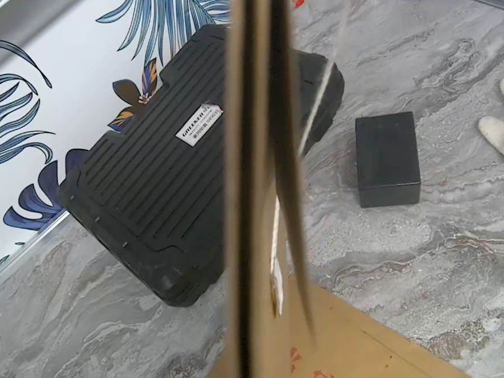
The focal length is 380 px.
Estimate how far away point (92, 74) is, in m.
0.57
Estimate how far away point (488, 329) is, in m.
0.39
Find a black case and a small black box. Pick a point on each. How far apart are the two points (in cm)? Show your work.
Black case: at (140, 193), depth ≈ 50.0 cm
Small black box: at (388, 166), depth ≈ 45.4 cm
Gap across the image ≈ 30.8 cm
Depth gap = 50.0 − 45.4 = 4.6 cm
Distance = √(gap across the image² + depth gap²) = √(30.8² + 4.6²) = 31.1 cm
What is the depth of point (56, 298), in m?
0.56
